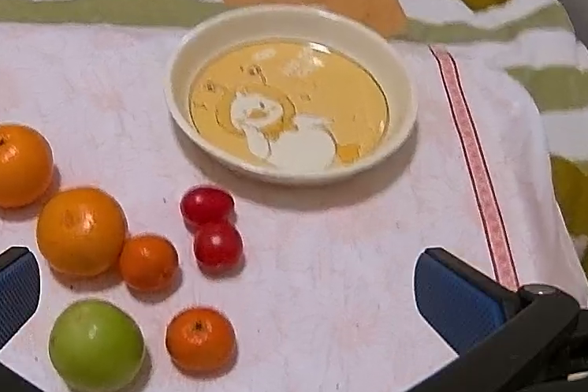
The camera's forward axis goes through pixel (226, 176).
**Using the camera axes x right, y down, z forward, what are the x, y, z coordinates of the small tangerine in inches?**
(-1.8, 3.4, 13.5)

